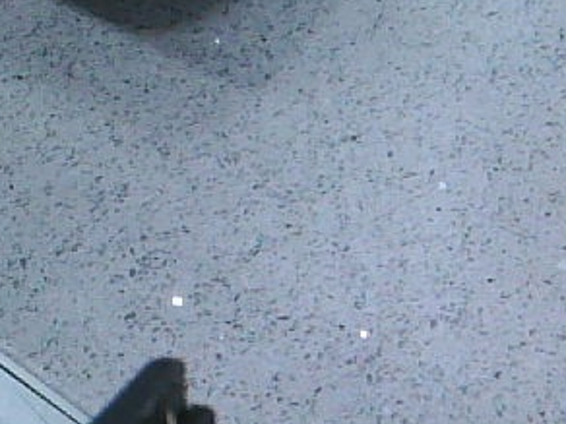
Question: Estimate the camera's range to the spot at pixel column 440, row 28.
(A) 0.430 metres
(B) 1.404 metres
(C) 0.778 metres
(D) 2.537 metres
Answer: (A)

Question: Is the spot at pixel column 103, row 53 less than 0.3 metres from the camera?
(A) No
(B) Yes
Answer: (A)

Question: Which is nearer to the camera, would you say: the spot at pixel column 10, row 198 or the spot at pixel column 520, row 301?
(A) the spot at pixel column 520, row 301
(B) the spot at pixel column 10, row 198
Answer: (A)

